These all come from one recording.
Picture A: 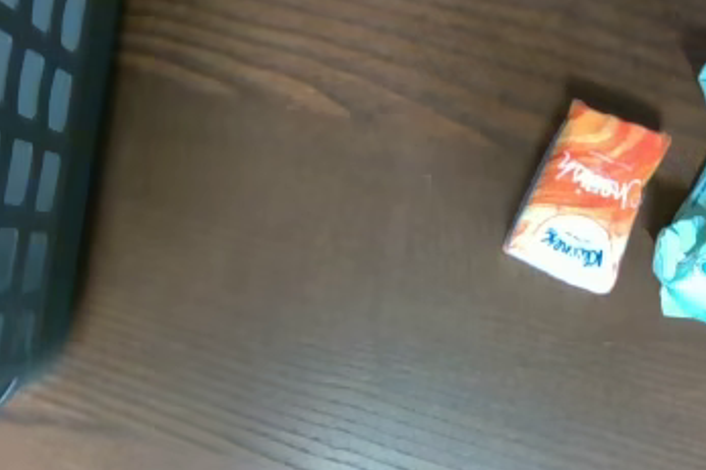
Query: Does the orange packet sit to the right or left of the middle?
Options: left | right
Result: right
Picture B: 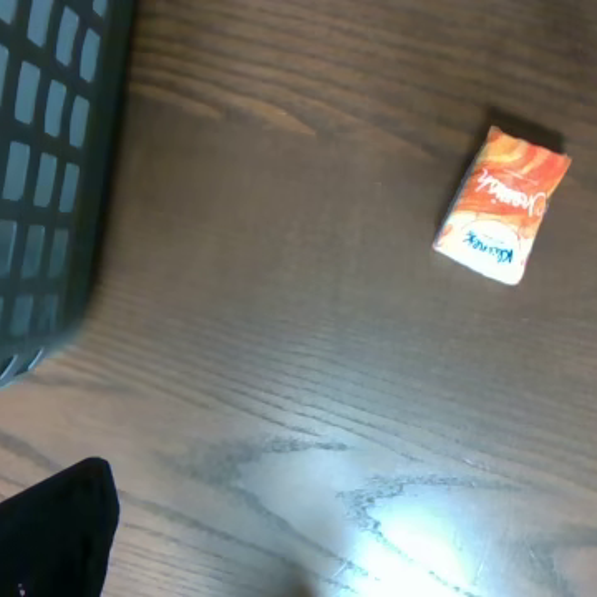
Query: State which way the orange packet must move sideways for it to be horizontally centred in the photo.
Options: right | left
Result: left
